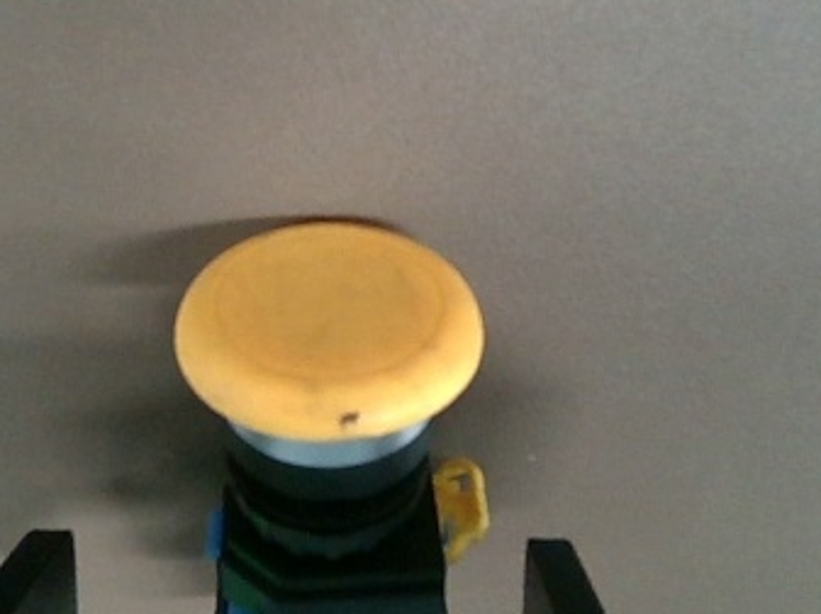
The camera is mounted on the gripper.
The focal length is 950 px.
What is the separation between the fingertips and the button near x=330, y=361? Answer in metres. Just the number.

0.076

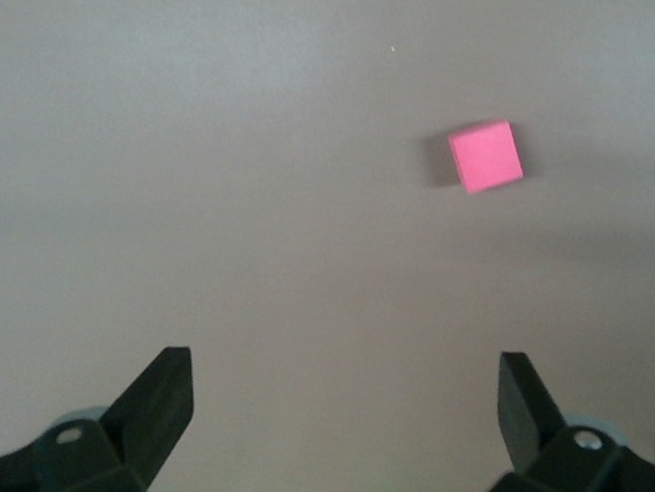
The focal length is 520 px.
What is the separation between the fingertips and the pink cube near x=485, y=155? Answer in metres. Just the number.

0.397

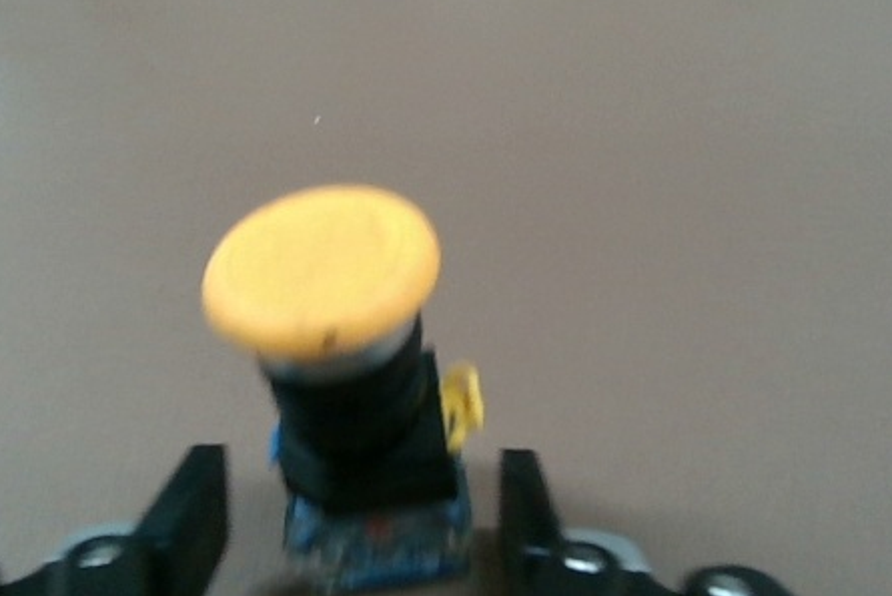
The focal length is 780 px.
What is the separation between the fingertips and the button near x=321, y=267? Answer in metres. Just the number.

0.069

